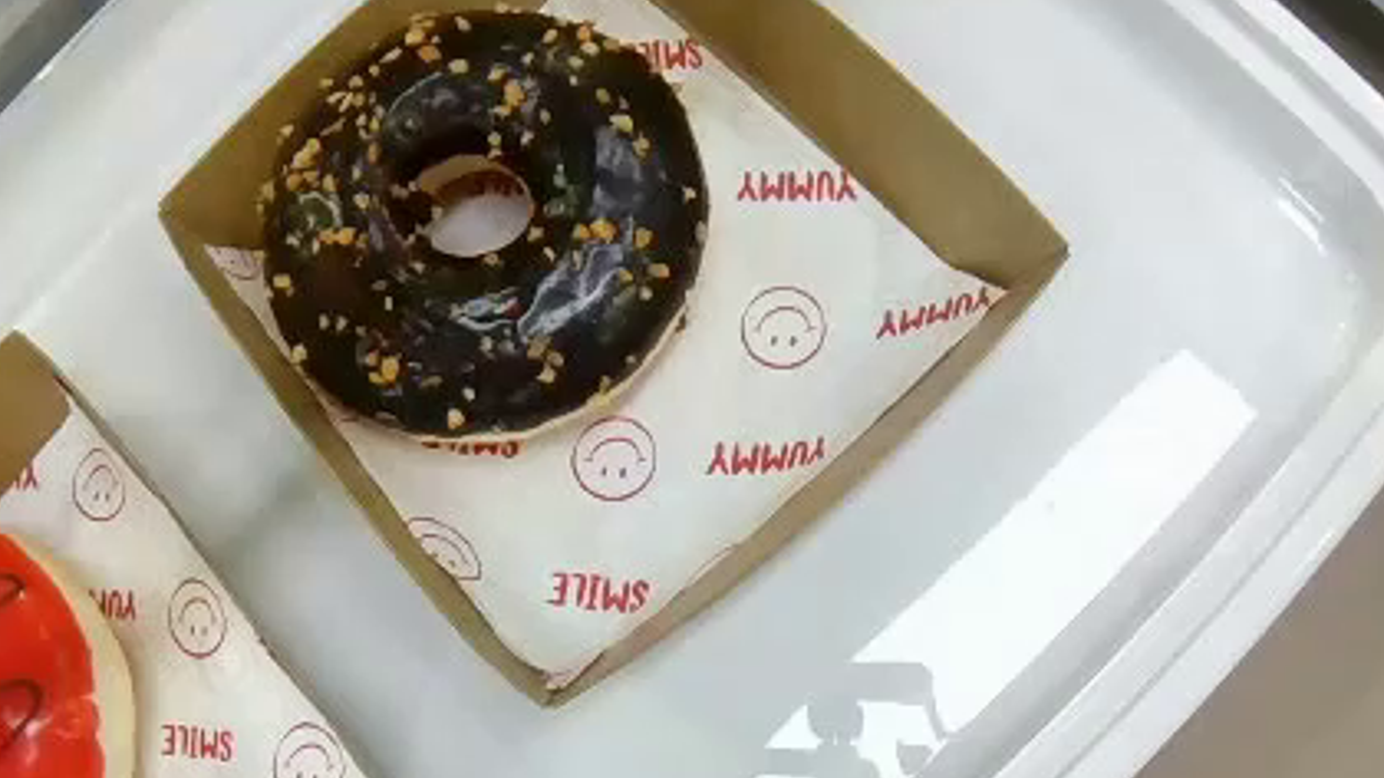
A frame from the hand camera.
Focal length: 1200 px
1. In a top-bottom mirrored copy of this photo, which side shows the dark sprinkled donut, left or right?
left
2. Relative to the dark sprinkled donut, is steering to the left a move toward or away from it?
toward
